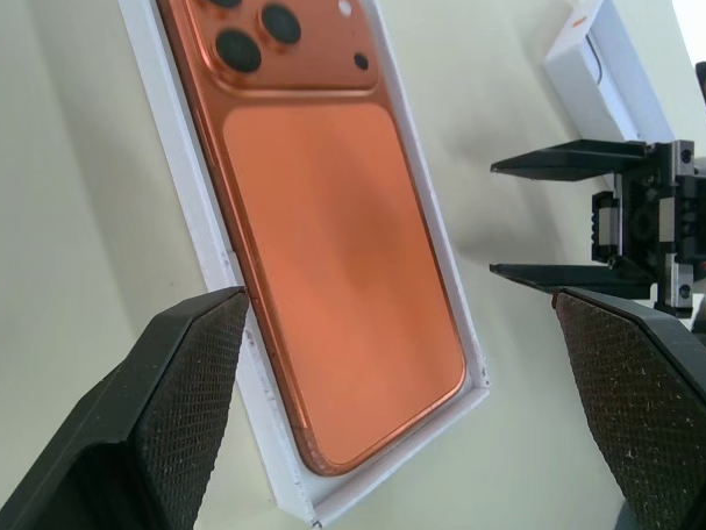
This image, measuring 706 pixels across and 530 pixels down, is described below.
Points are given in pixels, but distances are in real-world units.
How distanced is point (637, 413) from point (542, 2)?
1.105 feet

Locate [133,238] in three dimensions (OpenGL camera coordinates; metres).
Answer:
(-0.061, 0.007, -0.128)

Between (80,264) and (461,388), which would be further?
(461,388)

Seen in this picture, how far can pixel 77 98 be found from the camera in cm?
12.5

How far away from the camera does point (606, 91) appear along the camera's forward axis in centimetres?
35.2

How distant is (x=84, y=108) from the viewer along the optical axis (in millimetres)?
125

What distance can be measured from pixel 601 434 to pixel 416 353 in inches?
3.07

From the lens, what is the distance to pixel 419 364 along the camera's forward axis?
158 millimetres

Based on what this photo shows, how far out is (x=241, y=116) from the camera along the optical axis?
0.128 meters

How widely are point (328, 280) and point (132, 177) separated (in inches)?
2.49

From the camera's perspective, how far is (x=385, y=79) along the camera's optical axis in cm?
17.0

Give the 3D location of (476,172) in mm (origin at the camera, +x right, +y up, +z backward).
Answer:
(63, 47, -234)

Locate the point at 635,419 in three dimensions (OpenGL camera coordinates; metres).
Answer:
(0.045, -0.024, -0.072)

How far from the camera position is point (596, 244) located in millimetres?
230

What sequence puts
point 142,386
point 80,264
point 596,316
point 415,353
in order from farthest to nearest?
point 415,353
point 80,264
point 596,316
point 142,386

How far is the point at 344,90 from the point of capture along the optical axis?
0.155m

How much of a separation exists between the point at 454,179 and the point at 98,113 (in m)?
0.152

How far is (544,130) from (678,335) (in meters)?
0.252

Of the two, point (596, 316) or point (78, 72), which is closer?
point (596, 316)

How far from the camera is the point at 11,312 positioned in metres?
0.108

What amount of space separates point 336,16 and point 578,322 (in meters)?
0.127

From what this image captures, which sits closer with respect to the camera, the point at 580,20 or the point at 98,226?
the point at 98,226

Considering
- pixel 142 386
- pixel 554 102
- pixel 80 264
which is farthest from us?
pixel 554 102
